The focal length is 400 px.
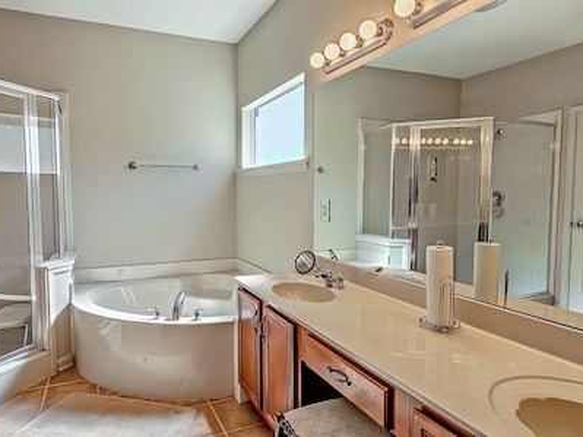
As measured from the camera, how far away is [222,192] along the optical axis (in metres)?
3.76

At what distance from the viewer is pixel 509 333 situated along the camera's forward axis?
1376mm

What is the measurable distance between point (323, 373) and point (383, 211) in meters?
0.88

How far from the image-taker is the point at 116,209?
11.1 feet

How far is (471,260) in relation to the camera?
1.54 meters

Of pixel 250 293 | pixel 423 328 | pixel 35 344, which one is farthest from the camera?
pixel 35 344

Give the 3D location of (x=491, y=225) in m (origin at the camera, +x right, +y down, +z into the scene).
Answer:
(0.70, 0.03, 1.48)

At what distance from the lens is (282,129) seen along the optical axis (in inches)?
120

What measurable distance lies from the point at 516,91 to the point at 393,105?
60 cm

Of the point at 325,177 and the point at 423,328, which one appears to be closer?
the point at 423,328

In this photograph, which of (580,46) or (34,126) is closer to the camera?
(580,46)

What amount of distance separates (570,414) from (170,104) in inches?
133

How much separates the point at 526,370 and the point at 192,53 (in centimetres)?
340

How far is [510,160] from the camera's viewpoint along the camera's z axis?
4.63 ft

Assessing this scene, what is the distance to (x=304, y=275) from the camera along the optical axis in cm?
241

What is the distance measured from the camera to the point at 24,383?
8.24 feet

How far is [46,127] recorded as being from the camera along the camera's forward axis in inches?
117

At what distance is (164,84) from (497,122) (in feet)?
9.32

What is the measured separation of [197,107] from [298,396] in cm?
273

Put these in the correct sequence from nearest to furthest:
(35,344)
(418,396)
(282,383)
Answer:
(418,396)
(282,383)
(35,344)

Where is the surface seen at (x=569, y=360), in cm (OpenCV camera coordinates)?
(78, 40, 120)

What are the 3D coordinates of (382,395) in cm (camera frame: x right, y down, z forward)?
(25, 50, 117)
